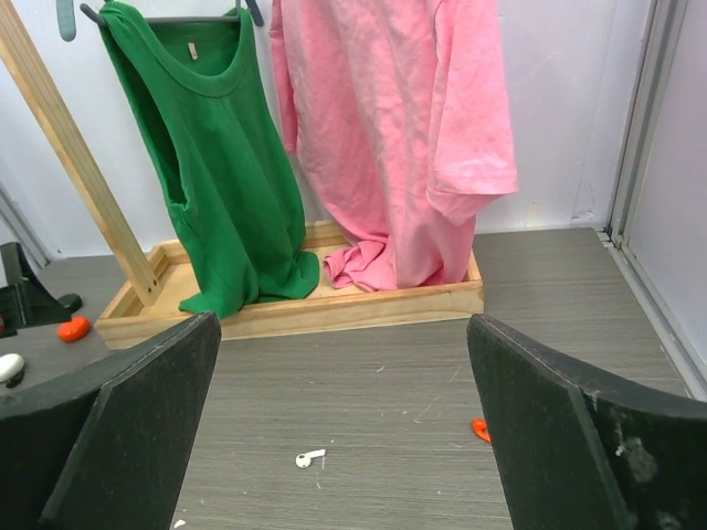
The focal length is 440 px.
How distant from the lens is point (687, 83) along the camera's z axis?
518 mm

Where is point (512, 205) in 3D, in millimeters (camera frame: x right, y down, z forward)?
(283, -110, 744)

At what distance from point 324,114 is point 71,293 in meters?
0.57

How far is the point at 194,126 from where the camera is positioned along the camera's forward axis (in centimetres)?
46.9

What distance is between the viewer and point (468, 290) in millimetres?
565

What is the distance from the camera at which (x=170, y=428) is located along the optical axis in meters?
0.11

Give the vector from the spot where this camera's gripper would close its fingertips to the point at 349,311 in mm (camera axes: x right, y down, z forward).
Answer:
(5, 39, 446)

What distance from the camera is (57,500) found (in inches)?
2.76

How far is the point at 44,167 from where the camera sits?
85.7 cm

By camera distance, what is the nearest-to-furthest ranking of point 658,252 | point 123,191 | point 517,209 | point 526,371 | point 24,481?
point 24,481 < point 526,371 < point 658,252 < point 517,209 < point 123,191

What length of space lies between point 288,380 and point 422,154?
321 millimetres

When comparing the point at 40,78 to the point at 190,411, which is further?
the point at 40,78

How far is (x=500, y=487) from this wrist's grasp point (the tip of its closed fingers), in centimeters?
34.7

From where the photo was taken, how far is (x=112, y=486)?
0.279 feet

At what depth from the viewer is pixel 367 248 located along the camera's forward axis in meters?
0.71

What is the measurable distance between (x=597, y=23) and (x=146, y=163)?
77.1 centimetres

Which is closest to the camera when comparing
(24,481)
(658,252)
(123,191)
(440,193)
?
(24,481)

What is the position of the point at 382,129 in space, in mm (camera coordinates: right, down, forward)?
(41, -162, 499)

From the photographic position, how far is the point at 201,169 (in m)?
0.47

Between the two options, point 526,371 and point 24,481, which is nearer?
point 24,481

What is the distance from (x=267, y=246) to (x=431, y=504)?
40.1 cm

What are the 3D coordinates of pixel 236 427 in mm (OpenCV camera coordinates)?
(-131, 186, 510)

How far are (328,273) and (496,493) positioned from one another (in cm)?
37.8

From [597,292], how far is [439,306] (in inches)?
8.63

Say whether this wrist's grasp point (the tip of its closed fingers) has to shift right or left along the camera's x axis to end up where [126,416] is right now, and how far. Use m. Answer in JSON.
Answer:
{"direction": "left", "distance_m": 0.044}

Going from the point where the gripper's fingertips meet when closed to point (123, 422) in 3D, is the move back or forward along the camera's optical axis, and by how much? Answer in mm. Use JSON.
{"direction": "back", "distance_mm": 60}

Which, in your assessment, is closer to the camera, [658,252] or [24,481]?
[24,481]
